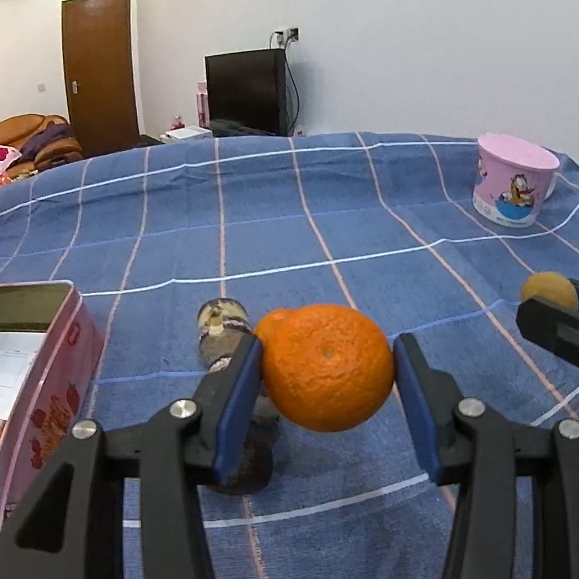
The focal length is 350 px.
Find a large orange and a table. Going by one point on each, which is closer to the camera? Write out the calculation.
Large orange: pixel (327, 369), depth ~ 10.2 cm
Table: pixel (338, 219), depth ~ 35.0 cm
Depths: 10.2 < 35.0
Answer: large orange
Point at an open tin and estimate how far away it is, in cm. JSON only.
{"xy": [55, 355], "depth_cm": 13.7}
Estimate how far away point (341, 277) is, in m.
0.267
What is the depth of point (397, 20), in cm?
103.4
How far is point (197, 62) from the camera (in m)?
2.203
